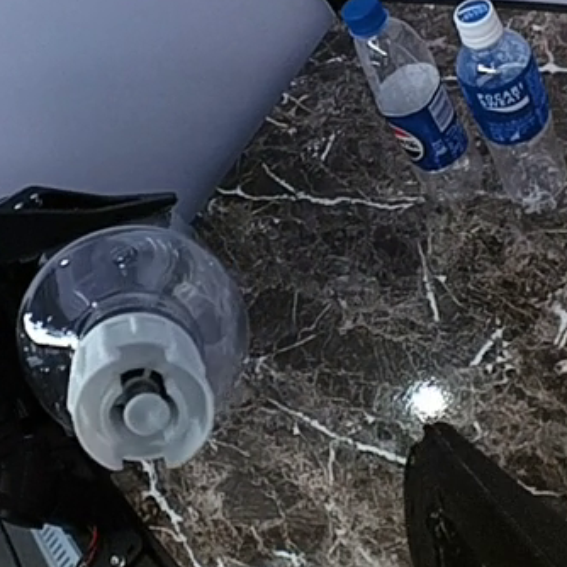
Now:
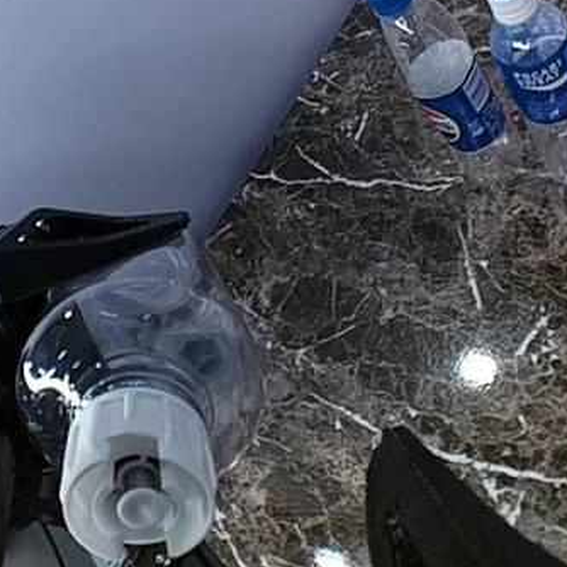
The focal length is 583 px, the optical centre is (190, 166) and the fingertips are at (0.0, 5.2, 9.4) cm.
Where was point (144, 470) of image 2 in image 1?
[147, 386]
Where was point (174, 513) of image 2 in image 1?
[175, 424]
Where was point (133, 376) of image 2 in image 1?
[134, 307]
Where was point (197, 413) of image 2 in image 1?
[195, 344]
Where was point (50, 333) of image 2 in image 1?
[49, 279]
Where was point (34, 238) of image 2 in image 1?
[30, 207]
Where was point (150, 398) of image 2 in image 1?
[154, 321]
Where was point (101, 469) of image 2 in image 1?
[112, 372]
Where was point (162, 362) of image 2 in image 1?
[161, 299]
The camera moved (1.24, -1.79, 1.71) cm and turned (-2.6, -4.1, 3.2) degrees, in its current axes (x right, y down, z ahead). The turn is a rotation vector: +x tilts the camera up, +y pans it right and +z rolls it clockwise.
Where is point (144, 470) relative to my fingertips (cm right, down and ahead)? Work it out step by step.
In image 1: (147, 386)
Lens distortion: too large to triangulate
Depth by eye ~ 10.2 cm
Right of the camera ~ -0.9 cm
Down from the camera ~ 5.9 cm
Offset = (right, down, depth) - fingertips = (-0.9, 5.9, 10.2) - (0.0, 5.2, 9.4) = (-0.9, 0.7, 0.8) cm
Between the fingers? yes
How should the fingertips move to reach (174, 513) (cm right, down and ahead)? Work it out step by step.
In image 1: (175, 424)
Lens distortion: too large to triangulate
Depth by eye ~ 9.9 cm
Right of the camera ~ -0.3 cm
Down from the camera ~ 6.7 cm
Offset = (right, down, depth) - fingertips = (-0.3, 6.7, 9.9) - (0.0, 5.2, 9.4) = (-0.3, 1.5, 0.5) cm
Between the fingers? maybe
